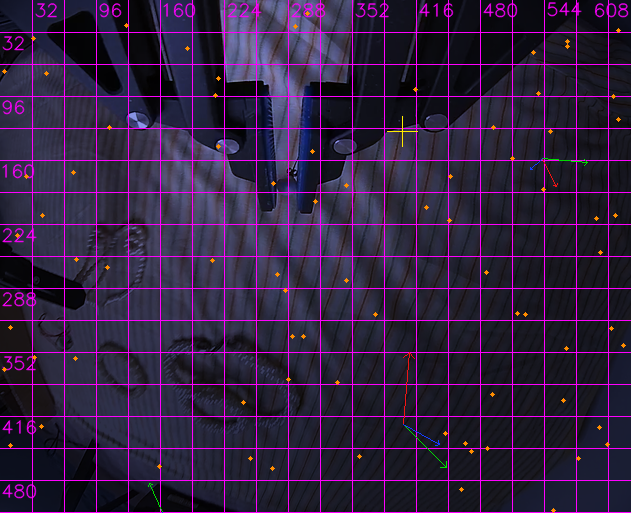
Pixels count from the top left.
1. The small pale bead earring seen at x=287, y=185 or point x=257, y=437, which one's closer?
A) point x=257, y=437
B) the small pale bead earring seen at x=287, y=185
B) the small pale bead earring seen at x=287, y=185
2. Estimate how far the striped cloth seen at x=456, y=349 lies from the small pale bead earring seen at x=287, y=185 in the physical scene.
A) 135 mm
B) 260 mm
A) 135 mm
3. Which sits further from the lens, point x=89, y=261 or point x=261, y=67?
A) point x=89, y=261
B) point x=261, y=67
A) point x=89, y=261
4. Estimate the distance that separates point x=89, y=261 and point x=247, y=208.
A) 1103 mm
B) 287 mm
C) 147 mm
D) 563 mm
C) 147 mm
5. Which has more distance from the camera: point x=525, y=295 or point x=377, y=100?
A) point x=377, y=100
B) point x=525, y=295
B) point x=525, y=295
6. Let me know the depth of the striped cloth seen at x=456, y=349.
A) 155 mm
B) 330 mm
A) 155 mm
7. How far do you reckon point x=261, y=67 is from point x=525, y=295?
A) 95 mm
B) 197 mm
B) 197 mm
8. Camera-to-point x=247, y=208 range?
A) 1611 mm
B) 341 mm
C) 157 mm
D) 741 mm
C) 157 mm
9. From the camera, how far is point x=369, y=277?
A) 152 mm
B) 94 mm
A) 152 mm
